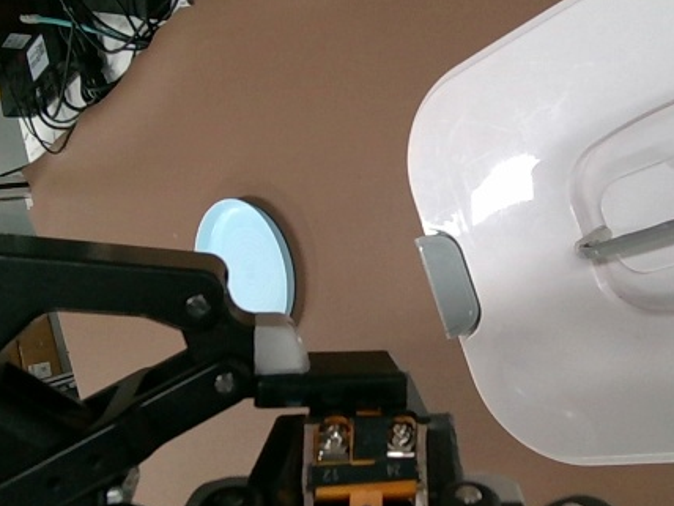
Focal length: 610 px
The orange switch seen at [359, 473] lies at roughly 135 mm from the camera.
As far as I can tell, pixel [600, 122] is 290 mm from the camera.
Pixel [492, 478] sits 167 mm from the camera.
Seen from the camera, pixel [454, 159] lies at a depth of 351 mm.
The range from the camera to pixel [304, 262] is 686 mm.
As the crow flies, pixel [533, 363] to the orange switch seen at [359, 473] is 230 mm.
